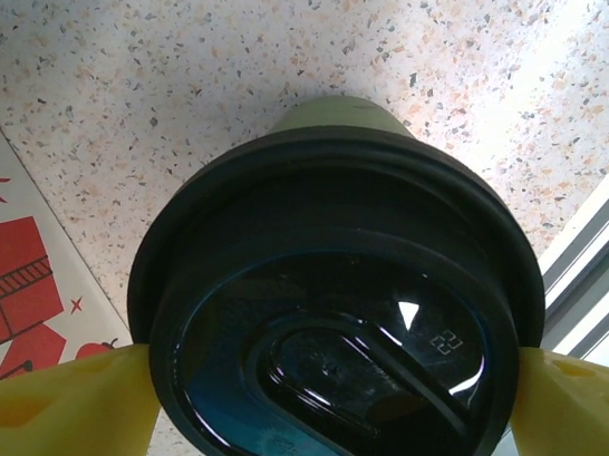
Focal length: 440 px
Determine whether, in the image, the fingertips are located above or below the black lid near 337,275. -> The fingertips appear below the black lid near 337,275 in the image.
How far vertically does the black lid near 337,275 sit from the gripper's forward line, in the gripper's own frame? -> In the tool frame, the up-or-down offset from the tool line to the black lid near 337,275 is 1.1 inches up.
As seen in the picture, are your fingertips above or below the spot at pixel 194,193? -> In the picture, the fingertips are below the spot at pixel 194,193.
